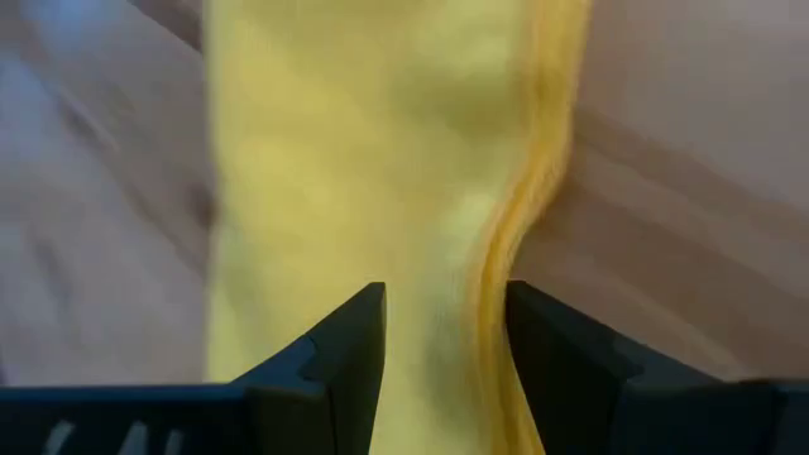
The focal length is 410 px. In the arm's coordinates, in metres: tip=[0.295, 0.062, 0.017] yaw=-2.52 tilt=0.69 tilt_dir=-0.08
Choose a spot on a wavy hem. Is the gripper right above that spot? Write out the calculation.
Wavy hem: pixel (506, 240)
Where the gripper would land: (472, 294)
Offset right in the image: about 0.009 m
Offset up in the image: about 0.017 m
Image right, in the arm's axes = (cos(yaw), sin(yaw)) = (cos(-2.52), sin(-2.52)) = (-0.813, -0.582)
Image up, in the arm's axes = (-sin(yaw), cos(yaw)) = (0.582, -0.813)
Move = offset right * image right + offset up * image up = 0.009 * (-0.813, -0.582) + 0.017 * (0.582, -0.813) = (0.003, -0.019) m
Goal = tip + move = (0.295, 0.062) + (0.003, -0.019) = (0.298, 0.043) m
Length of the move = sqrt(0.003^2 + (-0.019)^2) = 0.019 m
Lined up (within 0.02 m)? 0.019 < 0.02, so yes
